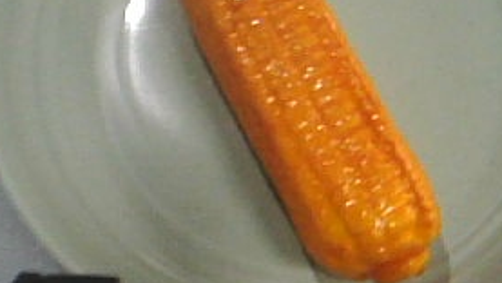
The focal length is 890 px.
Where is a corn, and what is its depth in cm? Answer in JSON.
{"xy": [354, 187], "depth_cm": 23.5}
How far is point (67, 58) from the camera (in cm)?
27.3
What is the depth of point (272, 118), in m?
0.244
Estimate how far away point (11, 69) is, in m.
0.260
